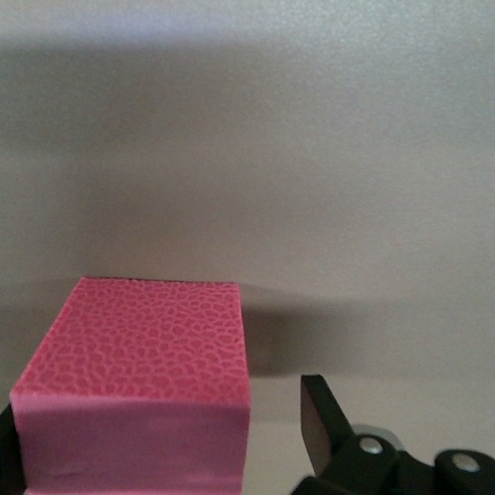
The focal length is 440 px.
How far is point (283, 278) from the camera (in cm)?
16.1
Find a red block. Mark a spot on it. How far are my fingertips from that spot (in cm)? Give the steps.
Where the fingertips would meet: pixel (178, 383), depth ≈ 16.4 cm
Red block: pixel (134, 387), depth ≈ 11.5 cm
Forward = object depth - fingertip depth = 11.5 - 16.4 = -4.9 cm
Right of the fingertips ≈ -0.8 cm
Down from the fingertips ≈ -1.7 cm
Total distance = √(forward² + right² + down²) = √((-4.9)² + (-0.8)² + (-1.7)²) = 5.2 cm
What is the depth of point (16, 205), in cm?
15.3
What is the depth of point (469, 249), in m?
0.154
